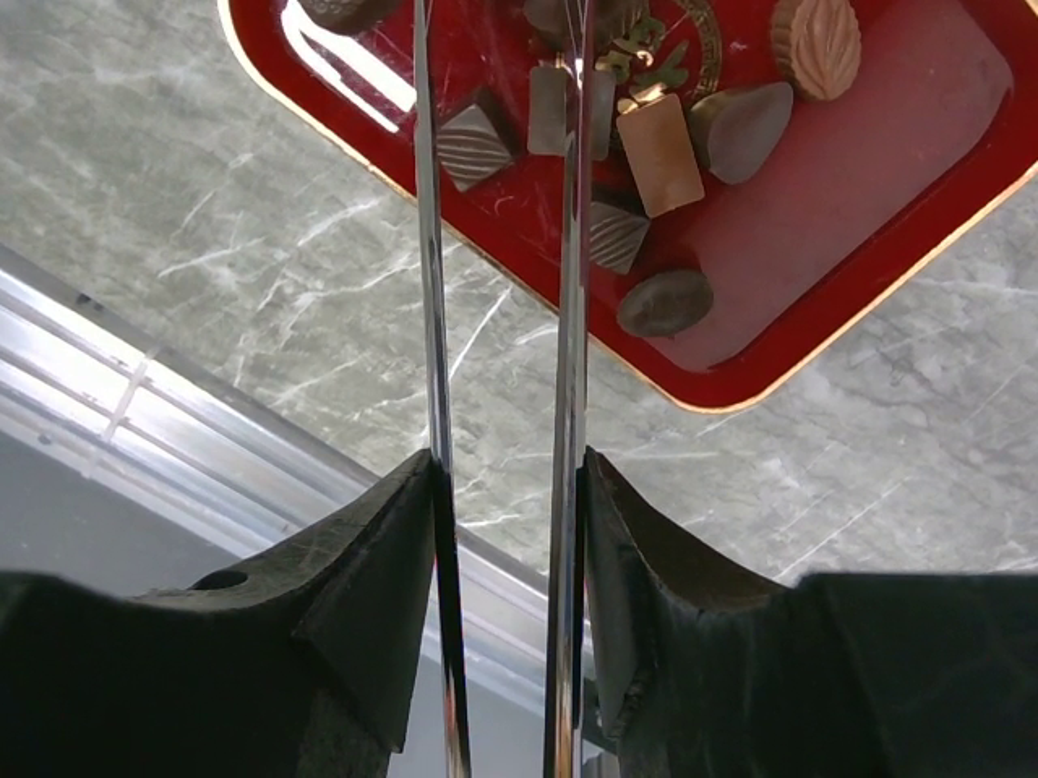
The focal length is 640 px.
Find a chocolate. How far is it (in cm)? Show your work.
Position in the image: (816, 36)
Endpoints: (774, 50), (860, 50)
Apparent span = 860 - 774 = 86 px
Real span ≈ 2.5 cm
Depth = focal length · real span / apparent span = 640 · 2.5 / 86 = 18.6 cm
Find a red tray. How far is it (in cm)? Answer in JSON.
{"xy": [881, 174], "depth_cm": 22.8}
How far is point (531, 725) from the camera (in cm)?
41.7
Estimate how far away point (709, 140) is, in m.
0.204
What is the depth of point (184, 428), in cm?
30.8
